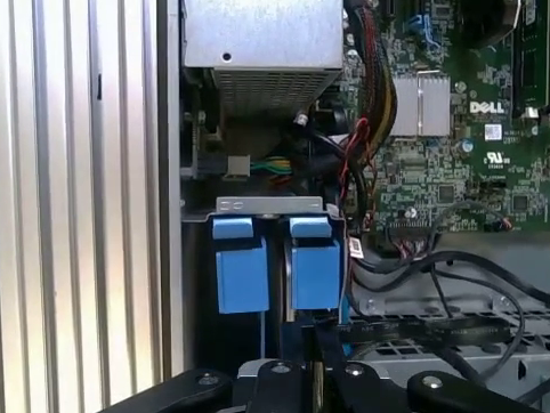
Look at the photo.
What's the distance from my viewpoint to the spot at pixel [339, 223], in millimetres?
About 191 mm.
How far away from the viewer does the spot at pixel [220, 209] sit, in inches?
About 7.3 in.
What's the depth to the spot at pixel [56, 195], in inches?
About 12.6 in.
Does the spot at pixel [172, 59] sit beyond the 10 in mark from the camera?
No.
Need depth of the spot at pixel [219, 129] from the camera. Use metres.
About 0.225 m.
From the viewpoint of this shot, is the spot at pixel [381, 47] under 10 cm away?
No.
